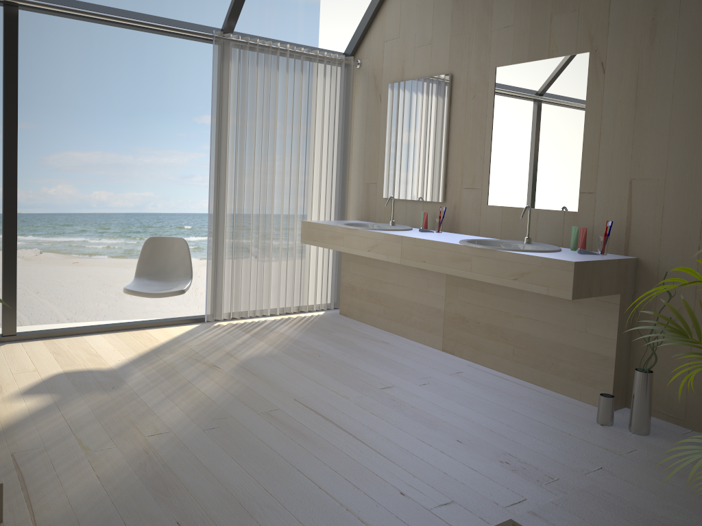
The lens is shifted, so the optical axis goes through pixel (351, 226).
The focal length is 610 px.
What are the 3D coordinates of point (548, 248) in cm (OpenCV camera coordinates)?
(104, 11, 322)

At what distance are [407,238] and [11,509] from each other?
241 cm

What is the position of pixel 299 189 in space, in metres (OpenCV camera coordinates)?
(-0.41, -0.29, 4.78)

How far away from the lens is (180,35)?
4.21m

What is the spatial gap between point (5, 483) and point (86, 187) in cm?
1237

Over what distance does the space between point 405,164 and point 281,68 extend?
3.92 feet

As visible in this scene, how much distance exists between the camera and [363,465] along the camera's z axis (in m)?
2.34

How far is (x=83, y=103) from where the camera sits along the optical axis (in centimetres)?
1325

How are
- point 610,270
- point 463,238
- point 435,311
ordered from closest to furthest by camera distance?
point 610,270
point 463,238
point 435,311

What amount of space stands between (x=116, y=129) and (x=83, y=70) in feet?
4.54

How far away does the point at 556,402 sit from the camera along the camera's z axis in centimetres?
314

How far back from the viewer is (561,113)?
3416 millimetres

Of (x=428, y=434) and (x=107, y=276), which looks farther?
(x=107, y=276)

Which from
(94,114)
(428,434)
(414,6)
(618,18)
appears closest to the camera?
(428,434)

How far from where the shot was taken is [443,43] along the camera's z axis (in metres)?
4.17

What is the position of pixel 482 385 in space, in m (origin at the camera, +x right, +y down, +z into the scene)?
(0.72, 0.88, 3.35)

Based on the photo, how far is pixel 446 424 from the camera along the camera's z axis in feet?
9.10

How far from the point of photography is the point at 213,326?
173 inches

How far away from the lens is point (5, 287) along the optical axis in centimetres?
374

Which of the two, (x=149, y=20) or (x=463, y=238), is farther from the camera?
(x=149, y=20)

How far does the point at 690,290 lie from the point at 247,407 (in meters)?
2.15

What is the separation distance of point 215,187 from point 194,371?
1.46m

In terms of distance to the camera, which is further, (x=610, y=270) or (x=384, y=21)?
(x=384, y=21)
